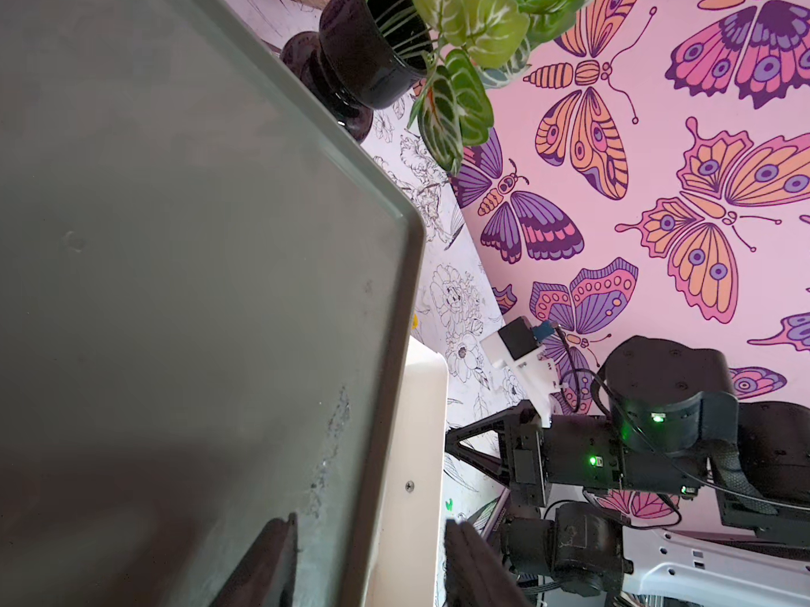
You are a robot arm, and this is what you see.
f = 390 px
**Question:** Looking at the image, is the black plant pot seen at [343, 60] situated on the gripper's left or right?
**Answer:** Left

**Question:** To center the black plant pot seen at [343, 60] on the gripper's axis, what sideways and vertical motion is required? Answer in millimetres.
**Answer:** Left 26mm and up 124mm

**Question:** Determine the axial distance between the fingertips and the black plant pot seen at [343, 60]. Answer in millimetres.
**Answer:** Approx. 313mm

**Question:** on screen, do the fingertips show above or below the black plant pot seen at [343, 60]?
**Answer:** Below

